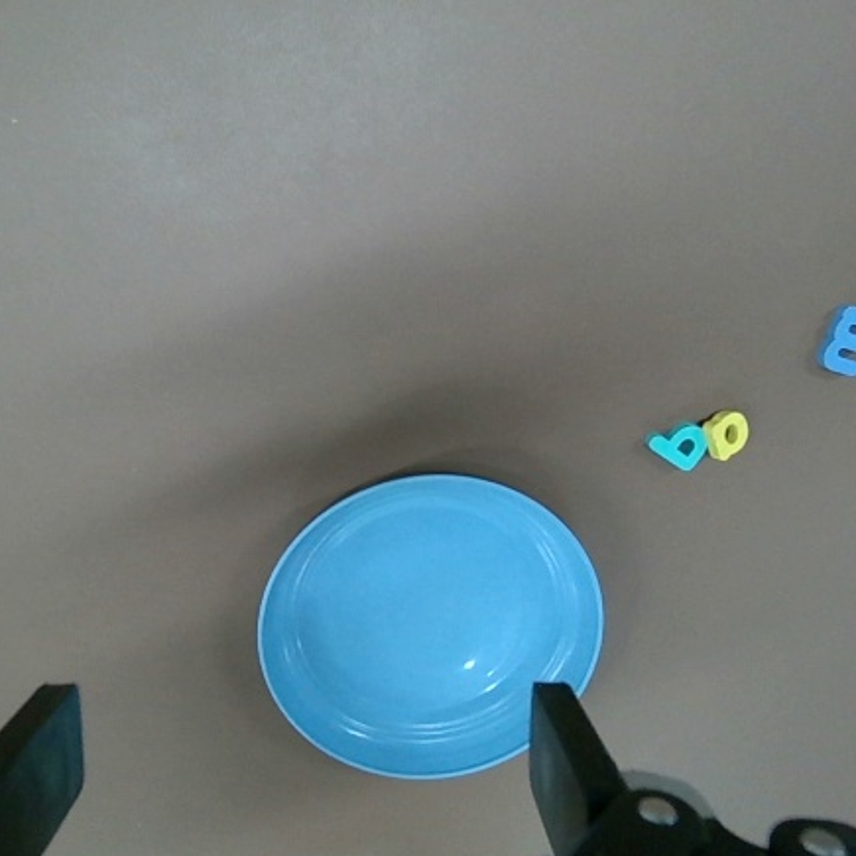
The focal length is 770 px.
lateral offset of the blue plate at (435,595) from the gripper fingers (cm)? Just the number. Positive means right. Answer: 5.6
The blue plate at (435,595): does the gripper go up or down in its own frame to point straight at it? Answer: down
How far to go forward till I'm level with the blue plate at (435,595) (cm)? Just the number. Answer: 27.9
